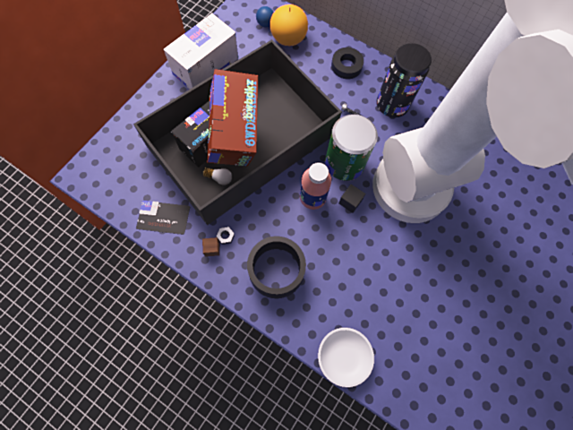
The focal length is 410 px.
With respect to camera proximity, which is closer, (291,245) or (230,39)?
(291,245)

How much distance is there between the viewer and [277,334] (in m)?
0.66

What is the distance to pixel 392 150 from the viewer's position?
0.64m

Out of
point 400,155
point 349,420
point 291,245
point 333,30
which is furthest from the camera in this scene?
point 349,420

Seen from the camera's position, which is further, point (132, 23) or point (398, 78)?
point (132, 23)

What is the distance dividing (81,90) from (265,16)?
0.53 metres

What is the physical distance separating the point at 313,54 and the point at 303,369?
966 millimetres

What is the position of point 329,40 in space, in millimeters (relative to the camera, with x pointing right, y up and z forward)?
(92, 368, 863)

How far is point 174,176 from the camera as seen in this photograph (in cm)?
66.7

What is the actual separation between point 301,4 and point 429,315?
0.76m

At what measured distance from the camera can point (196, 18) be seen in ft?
5.96

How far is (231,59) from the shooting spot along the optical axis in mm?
825

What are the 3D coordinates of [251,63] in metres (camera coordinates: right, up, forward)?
(-0.067, 0.287, 0.775)

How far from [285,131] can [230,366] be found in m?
0.87

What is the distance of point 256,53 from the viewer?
0.76 meters

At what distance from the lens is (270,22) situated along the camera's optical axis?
2.685ft

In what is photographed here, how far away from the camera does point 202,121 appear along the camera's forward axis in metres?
0.71

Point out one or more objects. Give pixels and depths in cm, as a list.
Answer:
- bulb (218,175): 71.8 cm
- can (350,147): 65.3 cm
